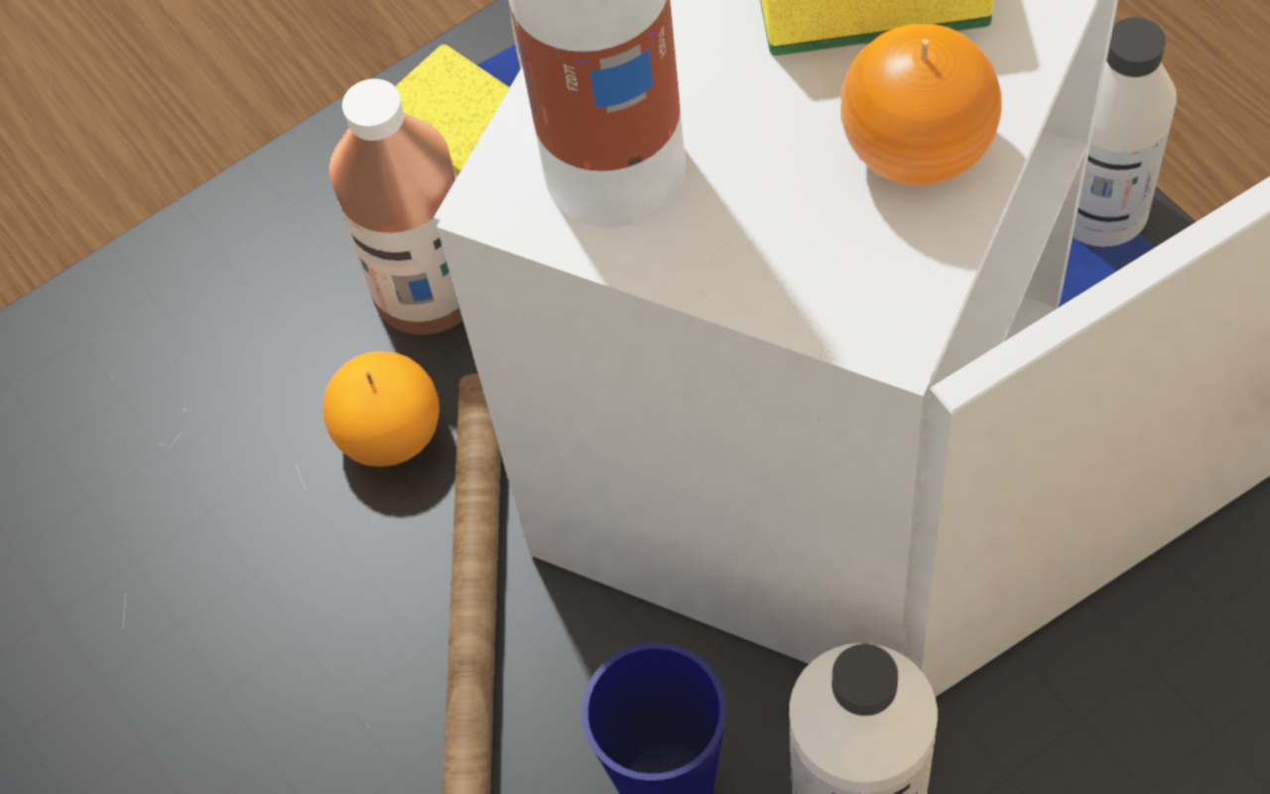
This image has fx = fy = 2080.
sensor-to-cup at <656, 720> distance:
106cm.
camera-to-point at <590, 463> distance:
100cm.
more distant of the point at <141, 161> / the bottle at <1126, 136>:
The point at <141, 161>.
d(the point at <1058, 175>, the point at <646, 215>):
28cm.
camera range to the point at <998, 595>:
102cm.
nearer of the point at <646, 215> and the point at <1058, 175>:
The point at <646, 215>.
